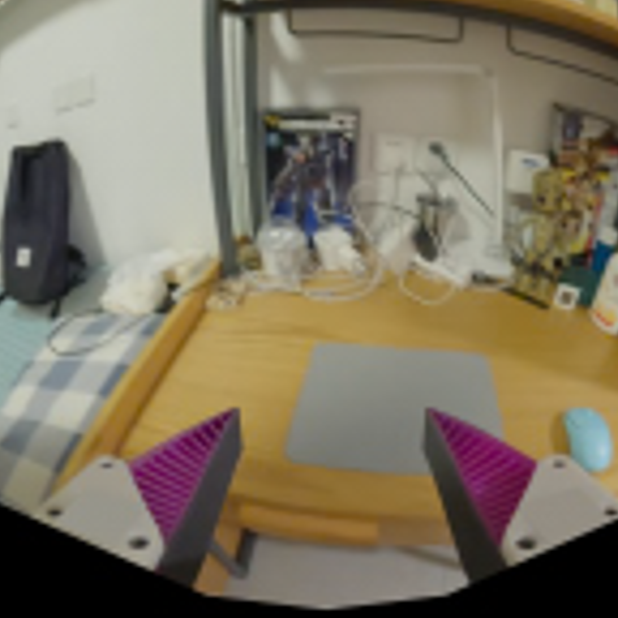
Question: Which is further into the scene, the spot at pixel <517, 341> or the spot at pixel <375, 285>? Tell me briefly.
Answer: Farther: the spot at pixel <375, 285>

Question: Distance to the spot at pixel <36, 362> exceeds distance to the spot at pixel <452, 401> by how much? Tell me briefly.
Answer: Roughly 134 mm farther from the camera.

Question: Tell me how far into the scene the spot at pixel <259, 135> sits, measured from the camera. Tell me briefly.
Answer: 694 mm, roughly.

Question: Compute the depth of the spot at pixel <375, 15> in camera coordinates. Tell me briefly.
Answer: Estimated at 557 mm.

Question: Taking 1000 mm as the threshold, is the spot at pixel <384, 306> beyond it from the camera?
Answer: no

Question: how far away is the spot at pixel <452, 401> from the spot at pixel <375, 15>
Answer in a sentence.
Answer: It's about 703 mm.

Question: how far between the spot at pixel <384, 306> and the spot at pixel <517, 341>
Answer in a sentence.
Answer: That's roughly 238 mm.

